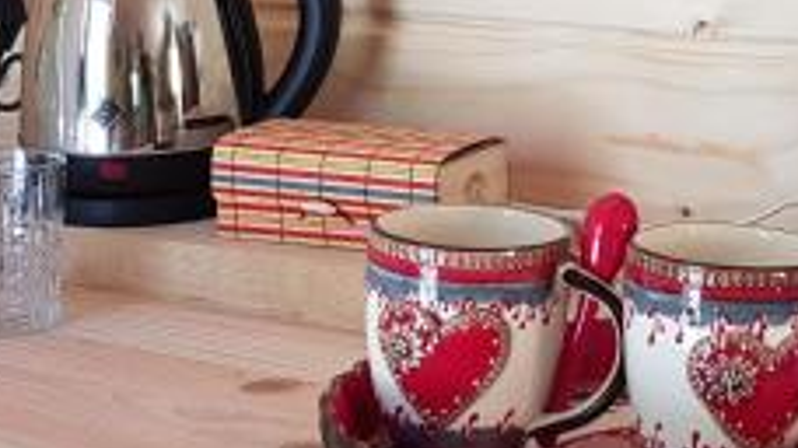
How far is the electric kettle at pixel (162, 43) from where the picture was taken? 67.8 in.
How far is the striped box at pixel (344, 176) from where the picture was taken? 64.4 in.
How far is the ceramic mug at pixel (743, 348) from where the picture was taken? 49.9 in.
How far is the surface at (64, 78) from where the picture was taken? 67.9 in.
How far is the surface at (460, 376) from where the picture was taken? 51.2 in.
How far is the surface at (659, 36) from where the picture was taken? 67.7 in.
